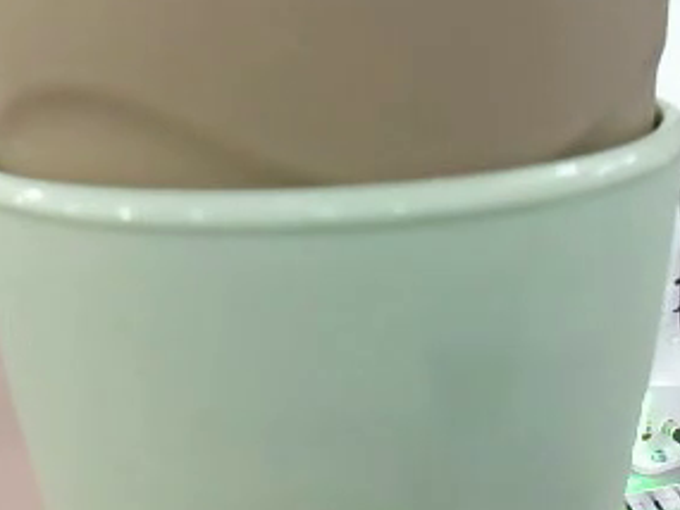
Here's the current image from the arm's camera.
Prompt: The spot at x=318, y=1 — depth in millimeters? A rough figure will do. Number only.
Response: 61

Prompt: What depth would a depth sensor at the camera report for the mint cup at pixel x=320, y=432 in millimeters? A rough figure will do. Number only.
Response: 71

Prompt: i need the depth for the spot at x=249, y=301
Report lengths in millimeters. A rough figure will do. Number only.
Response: 67

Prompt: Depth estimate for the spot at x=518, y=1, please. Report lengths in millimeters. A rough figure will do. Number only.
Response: 64

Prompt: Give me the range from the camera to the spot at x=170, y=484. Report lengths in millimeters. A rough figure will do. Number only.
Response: 75

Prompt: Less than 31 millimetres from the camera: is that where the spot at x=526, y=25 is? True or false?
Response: false

